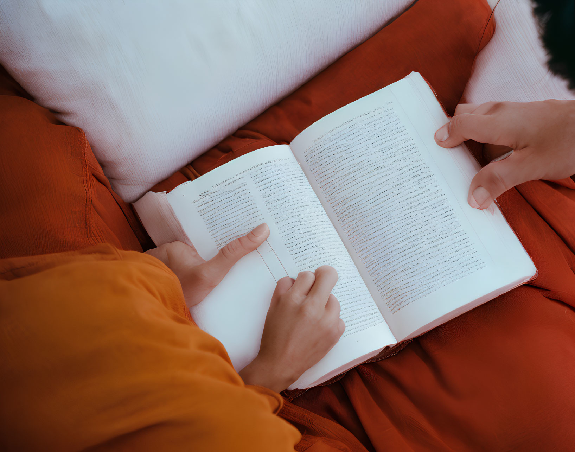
Compute the depth of the open book in camera coordinates. Answer: 34.9 centimetres
When you look at this photo, can you tell me which of the two, pixel (85, 195) or pixel (327, 138), is positioned farther away from the camera that took it? Answer: pixel (327, 138)
What's the distance to the book page seen at (408, 208) from the camera position? Answer: 33.5 centimetres
Say the depth of pixel (112, 27). Answer: 31.8 centimetres
Need depth of pixel (531, 166) from the camera. Answer: 31.6 centimetres
